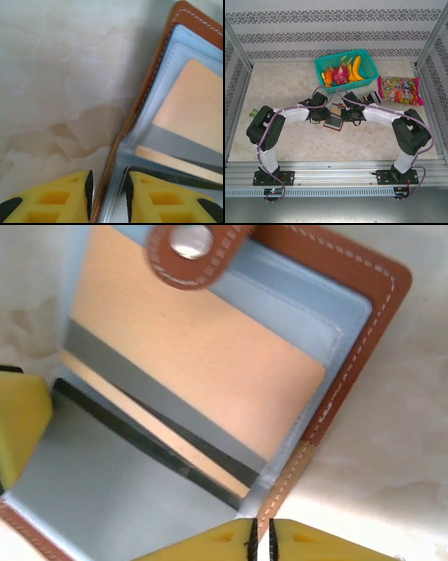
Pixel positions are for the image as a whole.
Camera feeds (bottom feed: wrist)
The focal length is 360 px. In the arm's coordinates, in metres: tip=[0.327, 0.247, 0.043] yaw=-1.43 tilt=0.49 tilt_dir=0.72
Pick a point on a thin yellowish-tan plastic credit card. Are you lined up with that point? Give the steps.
Thin yellowish-tan plastic credit card: pixel (198, 351)
Spot straight below the gripper: (287, 501)
Error right in the image ≈ -0.024 m
Error up in the image ≈ 0.049 m
Image right, in the arm's axes = (cos(yaw), sin(yaw)) = (cos(-1.43), sin(-1.43)) = (0.140, -0.990)
Image up, in the arm's axes = (-sin(yaw), cos(yaw)) = (0.990, 0.140)
Move = error right * image right + error up * image up = -0.024 * (0.140, -0.990) + 0.049 * (0.990, 0.140) = (0.045, 0.031) m
Target = tip + move = (0.327, 0.247) + (0.045, 0.031) = (0.372, 0.278) m
Length of the move = sqrt(0.045^2 + 0.031^2) = 0.055 m
Lined up (within 0.02 m)? 0.055 >= 0.02, so no
